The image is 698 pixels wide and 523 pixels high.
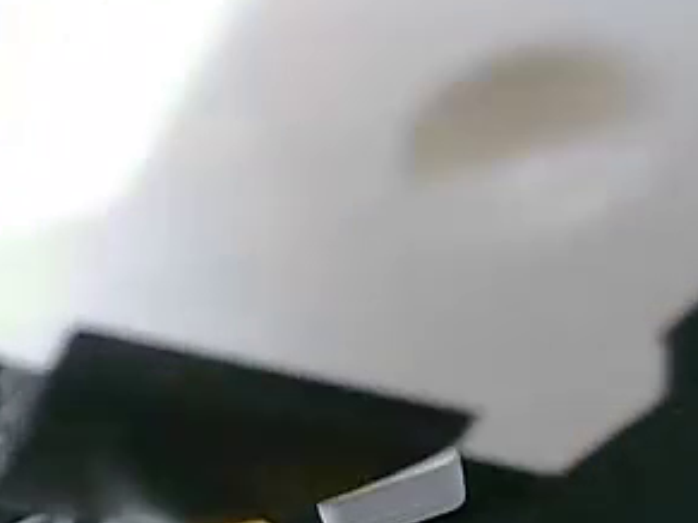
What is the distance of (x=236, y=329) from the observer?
68mm

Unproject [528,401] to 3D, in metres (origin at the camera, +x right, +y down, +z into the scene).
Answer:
(0.011, 0.009, 0.073)

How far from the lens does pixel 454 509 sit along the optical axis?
0.762 ft

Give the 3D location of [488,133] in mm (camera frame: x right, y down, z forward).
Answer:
(7, -6, 57)

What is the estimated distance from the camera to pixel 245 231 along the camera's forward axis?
0.062 m

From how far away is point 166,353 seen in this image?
70 mm

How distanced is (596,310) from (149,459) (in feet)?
0.121

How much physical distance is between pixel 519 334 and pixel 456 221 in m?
0.010

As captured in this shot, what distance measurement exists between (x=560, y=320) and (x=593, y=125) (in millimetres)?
15

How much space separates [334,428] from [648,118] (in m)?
0.031

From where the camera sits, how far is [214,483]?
0.088m

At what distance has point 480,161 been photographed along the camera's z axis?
0.059m

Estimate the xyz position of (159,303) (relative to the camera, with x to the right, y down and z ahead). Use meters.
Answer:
(-0.012, 0.003, 0.066)

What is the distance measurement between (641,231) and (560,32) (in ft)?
0.046

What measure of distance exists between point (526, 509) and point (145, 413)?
166 millimetres

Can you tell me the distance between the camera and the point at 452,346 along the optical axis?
2.72 inches

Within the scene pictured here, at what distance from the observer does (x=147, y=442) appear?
0.082m

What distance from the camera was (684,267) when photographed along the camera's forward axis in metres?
0.064
